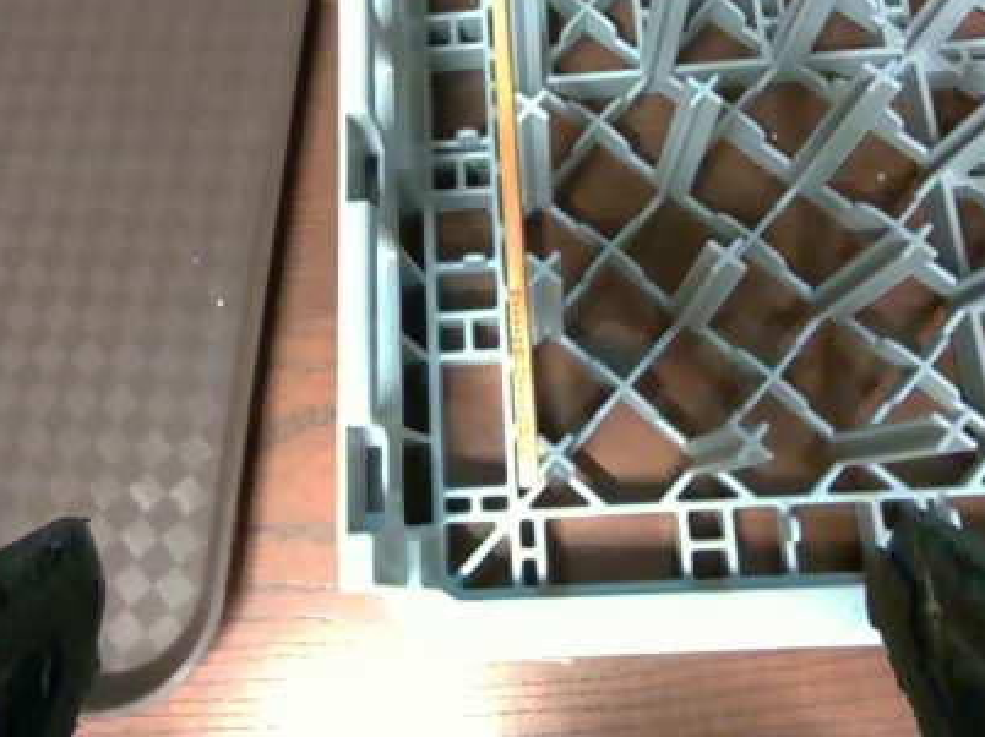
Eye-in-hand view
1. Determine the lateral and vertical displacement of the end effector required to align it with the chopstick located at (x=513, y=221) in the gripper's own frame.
right by 0.5 inches / down by 1.3 inches
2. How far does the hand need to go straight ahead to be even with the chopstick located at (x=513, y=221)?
8.7 inches
